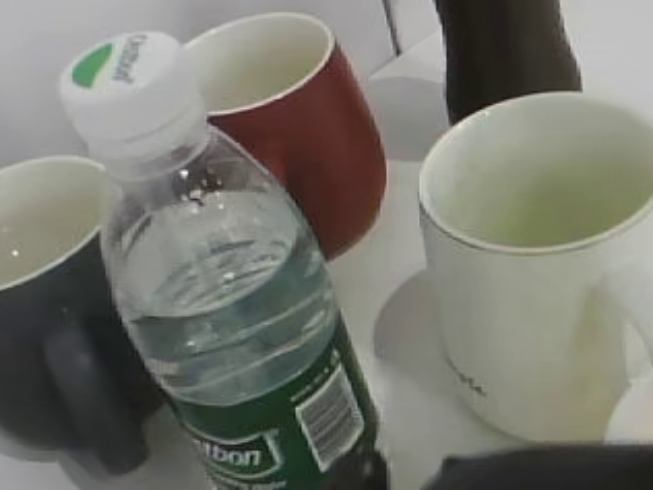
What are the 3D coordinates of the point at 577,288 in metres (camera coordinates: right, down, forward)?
(0.073, 0.013, 0.292)

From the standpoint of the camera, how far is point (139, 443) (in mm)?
353

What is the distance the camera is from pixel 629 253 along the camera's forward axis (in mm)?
288

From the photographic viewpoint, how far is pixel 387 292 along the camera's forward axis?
16.60 inches

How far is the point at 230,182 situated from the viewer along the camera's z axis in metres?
0.267

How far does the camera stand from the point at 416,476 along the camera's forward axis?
0.347 meters

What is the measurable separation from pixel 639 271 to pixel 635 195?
4.6cm

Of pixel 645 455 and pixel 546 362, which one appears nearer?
pixel 645 455

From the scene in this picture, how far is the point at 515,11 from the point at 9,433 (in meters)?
0.254

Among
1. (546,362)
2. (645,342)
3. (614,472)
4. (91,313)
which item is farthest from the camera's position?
(91,313)

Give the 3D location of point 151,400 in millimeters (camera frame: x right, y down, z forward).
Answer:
(-61, 55, 361)

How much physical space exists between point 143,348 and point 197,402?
0.022 m

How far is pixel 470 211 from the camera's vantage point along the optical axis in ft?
1.137

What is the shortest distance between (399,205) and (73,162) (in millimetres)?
148

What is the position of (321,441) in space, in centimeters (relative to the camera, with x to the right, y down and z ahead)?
(-0.1, 5.9, 30.5)

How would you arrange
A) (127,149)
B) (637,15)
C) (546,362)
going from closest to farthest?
(127,149), (546,362), (637,15)

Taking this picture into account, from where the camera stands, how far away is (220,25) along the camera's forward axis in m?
0.489

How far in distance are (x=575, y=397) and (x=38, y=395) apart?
18.1 cm

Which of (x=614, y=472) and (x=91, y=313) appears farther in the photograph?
(x=91, y=313)

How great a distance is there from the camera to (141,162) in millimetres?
253

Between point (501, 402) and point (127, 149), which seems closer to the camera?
point (127, 149)

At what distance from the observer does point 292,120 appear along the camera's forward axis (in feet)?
1.336

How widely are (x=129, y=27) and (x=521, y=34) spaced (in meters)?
0.172
